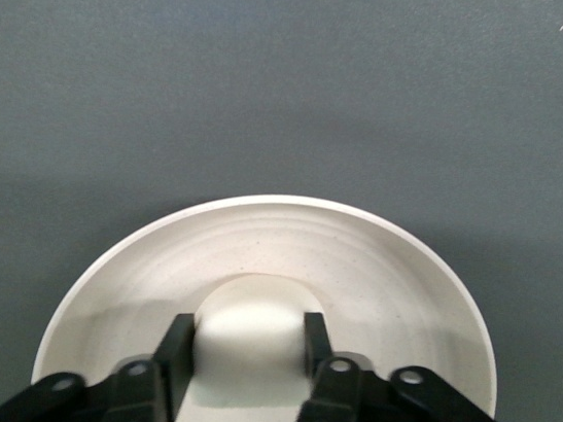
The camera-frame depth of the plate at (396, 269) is 174 mm.
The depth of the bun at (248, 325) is 147 mm.
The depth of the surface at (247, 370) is 145 mm.
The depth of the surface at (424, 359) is 186 mm.
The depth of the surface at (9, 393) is 196 mm.
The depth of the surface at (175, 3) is 154 mm.
